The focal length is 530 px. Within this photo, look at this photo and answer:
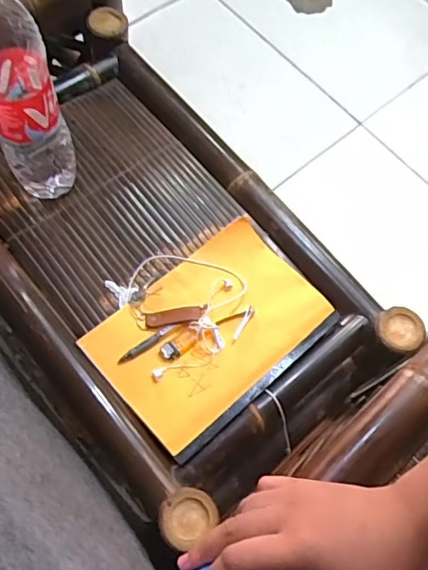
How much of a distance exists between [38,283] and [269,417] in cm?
35.6

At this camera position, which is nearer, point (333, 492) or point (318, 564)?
point (318, 564)

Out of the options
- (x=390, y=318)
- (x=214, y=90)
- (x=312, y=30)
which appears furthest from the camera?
(x=312, y=30)

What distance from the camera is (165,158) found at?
0.825m

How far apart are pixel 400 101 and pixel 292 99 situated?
291 millimetres

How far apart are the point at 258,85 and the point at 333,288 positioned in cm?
83.3

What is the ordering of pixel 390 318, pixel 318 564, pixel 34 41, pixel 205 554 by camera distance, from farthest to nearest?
pixel 390 318 > pixel 34 41 > pixel 205 554 > pixel 318 564

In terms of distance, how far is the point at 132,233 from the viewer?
0.766 metres

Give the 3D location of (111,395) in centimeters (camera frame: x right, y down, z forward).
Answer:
(-13.0, 14.0, 66.6)

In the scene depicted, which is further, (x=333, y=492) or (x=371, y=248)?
(x=371, y=248)

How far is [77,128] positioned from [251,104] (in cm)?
72.9

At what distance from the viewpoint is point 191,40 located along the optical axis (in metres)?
1.386

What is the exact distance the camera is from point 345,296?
745mm

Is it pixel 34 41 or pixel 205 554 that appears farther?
pixel 34 41

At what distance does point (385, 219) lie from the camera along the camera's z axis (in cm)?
125.7

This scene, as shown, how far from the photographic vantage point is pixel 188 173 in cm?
82.1

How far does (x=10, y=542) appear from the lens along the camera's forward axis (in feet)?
0.617

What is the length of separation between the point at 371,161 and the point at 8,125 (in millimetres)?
887

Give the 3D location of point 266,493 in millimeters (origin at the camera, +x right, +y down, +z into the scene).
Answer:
(35, 141, 351)

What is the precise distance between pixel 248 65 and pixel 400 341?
0.940 metres

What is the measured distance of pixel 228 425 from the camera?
65.7 cm

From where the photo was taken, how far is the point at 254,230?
77.7 cm

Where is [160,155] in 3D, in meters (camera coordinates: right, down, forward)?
(-0.082, -0.198, 0.825)
